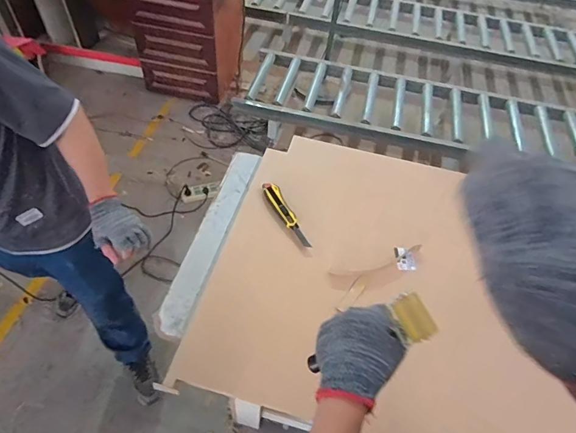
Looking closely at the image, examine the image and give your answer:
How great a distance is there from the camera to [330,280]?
84.9 cm

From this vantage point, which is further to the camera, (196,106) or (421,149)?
(196,106)

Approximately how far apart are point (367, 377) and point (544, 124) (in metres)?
2.426

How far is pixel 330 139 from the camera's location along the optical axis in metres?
2.262

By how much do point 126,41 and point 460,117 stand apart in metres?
2.163

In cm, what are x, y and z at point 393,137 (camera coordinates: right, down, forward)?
(56.7, -42.3, 212.4)

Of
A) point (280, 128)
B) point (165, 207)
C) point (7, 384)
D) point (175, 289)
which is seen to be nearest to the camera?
point (175, 289)

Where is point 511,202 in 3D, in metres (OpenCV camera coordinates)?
(0.158, -0.010, 0.280)

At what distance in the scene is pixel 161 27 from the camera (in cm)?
220.2

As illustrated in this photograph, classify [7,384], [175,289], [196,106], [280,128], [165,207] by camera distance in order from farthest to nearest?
1. [196,106]
2. [280,128]
3. [165,207]
4. [7,384]
5. [175,289]

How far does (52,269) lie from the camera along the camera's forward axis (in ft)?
3.594

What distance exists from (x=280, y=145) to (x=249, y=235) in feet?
4.730

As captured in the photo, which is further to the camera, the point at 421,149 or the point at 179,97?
the point at 179,97

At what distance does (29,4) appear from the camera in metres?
2.291

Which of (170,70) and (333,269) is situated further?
(170,70)

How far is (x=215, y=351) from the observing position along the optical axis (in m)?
0.764

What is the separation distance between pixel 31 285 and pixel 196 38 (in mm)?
1507

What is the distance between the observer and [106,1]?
90.67 inches

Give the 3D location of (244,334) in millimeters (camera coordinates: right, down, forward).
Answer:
(-88, 237, 796)

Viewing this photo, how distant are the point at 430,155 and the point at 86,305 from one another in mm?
1806

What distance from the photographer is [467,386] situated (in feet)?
2.539

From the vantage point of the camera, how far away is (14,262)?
3.585 ft

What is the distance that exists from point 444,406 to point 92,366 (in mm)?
1316
